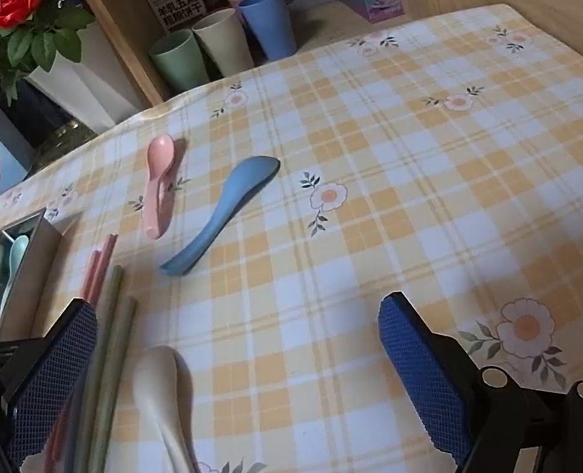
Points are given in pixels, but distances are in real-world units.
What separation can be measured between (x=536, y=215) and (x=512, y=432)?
0.216 meters

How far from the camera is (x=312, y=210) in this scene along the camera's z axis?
0.293 m

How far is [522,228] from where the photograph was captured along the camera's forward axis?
0.734ft

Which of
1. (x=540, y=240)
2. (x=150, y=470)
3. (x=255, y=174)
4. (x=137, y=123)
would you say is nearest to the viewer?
(x=150, y=470)

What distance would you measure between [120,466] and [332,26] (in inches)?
26.10

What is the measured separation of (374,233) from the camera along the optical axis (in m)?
0.262

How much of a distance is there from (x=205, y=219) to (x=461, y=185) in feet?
0.713

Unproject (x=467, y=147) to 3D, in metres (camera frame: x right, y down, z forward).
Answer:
(0.150, -0.071, 0.284)

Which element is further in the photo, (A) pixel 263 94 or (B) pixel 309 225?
(A) pixel 263 94

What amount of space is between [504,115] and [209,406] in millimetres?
337

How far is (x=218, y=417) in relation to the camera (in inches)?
8.24

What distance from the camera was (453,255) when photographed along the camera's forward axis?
231 millimetres

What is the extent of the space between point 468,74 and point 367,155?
0.546ft

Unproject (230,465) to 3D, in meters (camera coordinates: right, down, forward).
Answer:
(-0.030, 0.135, 0.187)

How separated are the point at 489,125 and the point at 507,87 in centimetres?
7.2

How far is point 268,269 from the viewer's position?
0.890 ft

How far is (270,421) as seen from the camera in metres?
0.200

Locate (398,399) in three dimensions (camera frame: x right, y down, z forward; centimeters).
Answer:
(6.1, 9.0, 18.6)

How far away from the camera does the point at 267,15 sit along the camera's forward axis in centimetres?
47.4

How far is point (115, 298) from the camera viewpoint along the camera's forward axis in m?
0.294

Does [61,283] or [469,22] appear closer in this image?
[61,283]

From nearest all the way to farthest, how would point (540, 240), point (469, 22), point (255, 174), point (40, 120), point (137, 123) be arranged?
point (540, 240), point (255, 174), point (469, 22), point (137, 123), point (40, 120)
